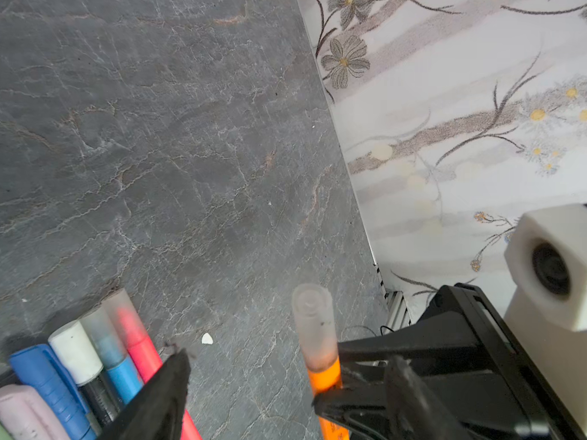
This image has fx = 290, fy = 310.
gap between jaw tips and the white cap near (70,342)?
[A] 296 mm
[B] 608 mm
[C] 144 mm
[C]
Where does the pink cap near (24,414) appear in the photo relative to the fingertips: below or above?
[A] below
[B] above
[A]
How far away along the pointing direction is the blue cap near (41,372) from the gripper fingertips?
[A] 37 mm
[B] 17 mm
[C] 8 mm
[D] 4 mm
[A]
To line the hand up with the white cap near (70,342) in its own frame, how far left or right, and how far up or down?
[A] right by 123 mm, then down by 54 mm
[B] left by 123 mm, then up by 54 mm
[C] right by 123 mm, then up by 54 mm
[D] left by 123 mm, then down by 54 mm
[D]
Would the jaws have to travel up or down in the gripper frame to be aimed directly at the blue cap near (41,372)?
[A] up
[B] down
[B]
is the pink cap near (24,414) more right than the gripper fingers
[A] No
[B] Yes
[A]
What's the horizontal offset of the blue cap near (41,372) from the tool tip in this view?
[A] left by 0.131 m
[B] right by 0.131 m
[A]
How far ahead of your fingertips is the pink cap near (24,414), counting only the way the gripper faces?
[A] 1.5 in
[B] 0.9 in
[B]
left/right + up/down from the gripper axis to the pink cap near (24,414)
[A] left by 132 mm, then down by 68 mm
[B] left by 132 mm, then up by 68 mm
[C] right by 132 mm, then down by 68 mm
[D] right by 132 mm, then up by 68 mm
[A]
